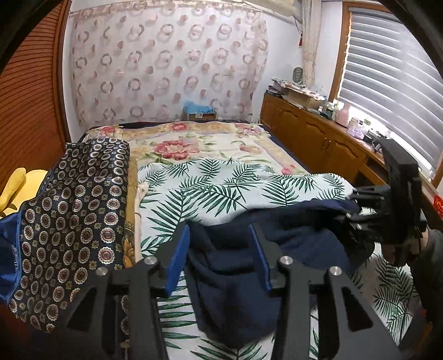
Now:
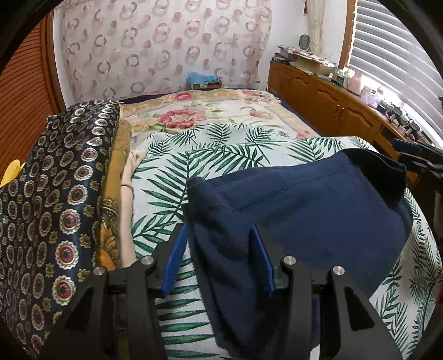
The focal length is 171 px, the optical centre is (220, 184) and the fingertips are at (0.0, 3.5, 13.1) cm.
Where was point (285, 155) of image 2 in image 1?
[260, 195]
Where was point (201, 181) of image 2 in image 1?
[192, 216]
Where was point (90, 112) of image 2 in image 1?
[107, 150]
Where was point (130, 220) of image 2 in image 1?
[139, 238]
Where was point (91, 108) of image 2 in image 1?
[107, 146]
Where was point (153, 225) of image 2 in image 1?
[156, 244]
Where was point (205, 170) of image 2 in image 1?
[195, 206]
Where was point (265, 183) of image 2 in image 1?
[242, 220]
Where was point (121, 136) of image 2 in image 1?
[131, 172]
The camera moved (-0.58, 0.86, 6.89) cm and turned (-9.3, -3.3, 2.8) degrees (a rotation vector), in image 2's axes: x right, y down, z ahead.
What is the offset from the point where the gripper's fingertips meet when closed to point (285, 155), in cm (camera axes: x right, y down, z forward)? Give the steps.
In image 1: (260, 195)
Lens distortion: too large to triangulate
Estimated depth ≈ 24.0 cm
Right of the camera ≈ 9.8 cm
Down from the camera ≈ -4.3 cm
Offset = (right, down, depth) − fingertips = (9.8, -4.3, 24.0) − (0.0, 3.5, 13.1) = (9.8, -7.8, 10.9) cm
If I closed now, would that point be between the fingertips? no
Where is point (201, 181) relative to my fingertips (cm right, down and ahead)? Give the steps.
In image 1: (192, 216)
Lens distortion: small
Without the rotation = (192, 216) rotated by (9.3, 3.3, -2.8) degrees = (203, 189)
Shift in y = 189 − 181 = 8 px, too small to triangulate
Estimated depth ≈ 13.8 cm
Right of the camera = (x − centre x) × depth / focal length = (201 − 220) × 13.8 / 171 = -1.5 cm
Down from the camera = (y − centre y) × depth / focal length = (181 − 184) × 13.8 / 171 = -0.2 cm
Offset = (right, down, depth) − fingertips = (-1.5, -0.2, 13.8) − (0.0, 3.5, 13.1) = (-1.5, -3.7, 0.7) cm
If I closed now, would that point be between the fingertips? no
